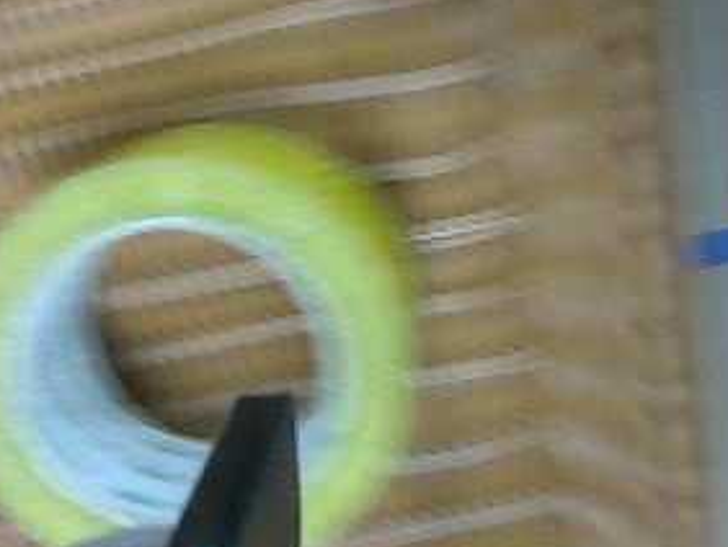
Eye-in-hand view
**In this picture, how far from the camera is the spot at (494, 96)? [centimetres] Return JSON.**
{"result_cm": 30.7}

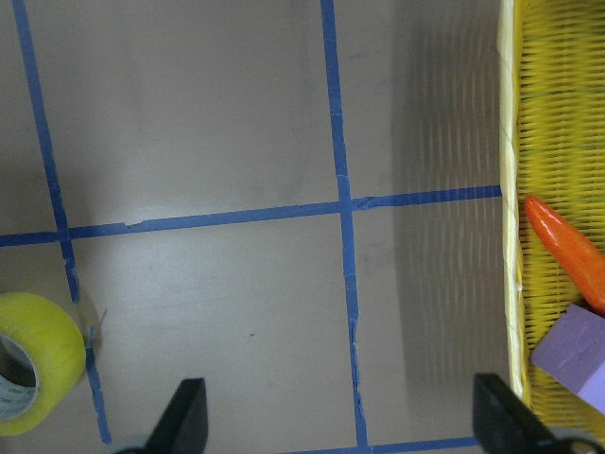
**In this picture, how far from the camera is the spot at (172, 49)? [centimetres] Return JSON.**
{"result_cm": 34.4}

